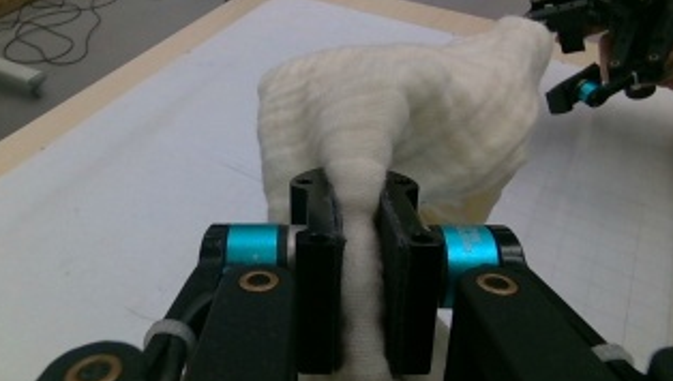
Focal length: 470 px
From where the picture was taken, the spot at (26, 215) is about 0.35 metres away.
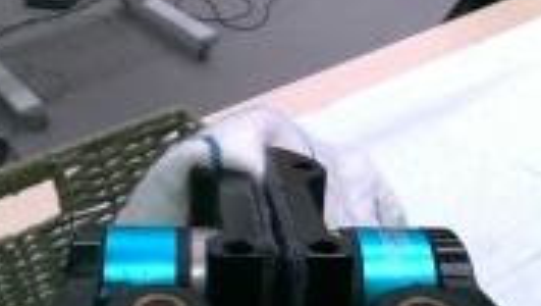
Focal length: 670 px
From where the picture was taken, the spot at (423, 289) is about 0.08 metres away.
